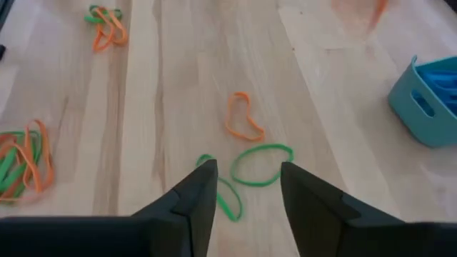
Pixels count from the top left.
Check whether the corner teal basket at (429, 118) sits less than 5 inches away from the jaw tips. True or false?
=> False.
